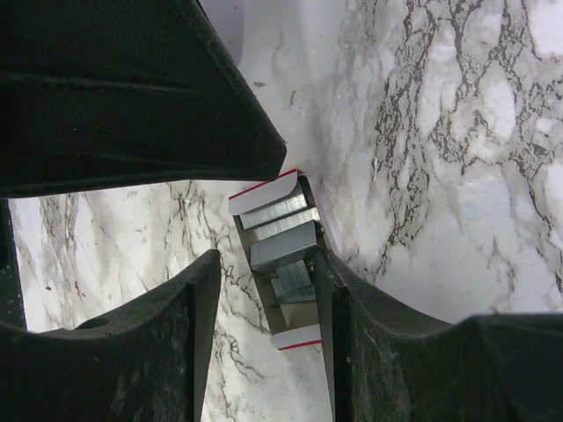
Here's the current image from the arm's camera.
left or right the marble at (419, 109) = Right
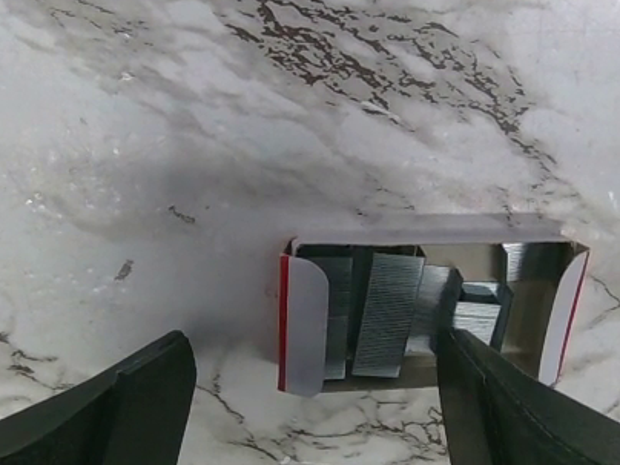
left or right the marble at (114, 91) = Left
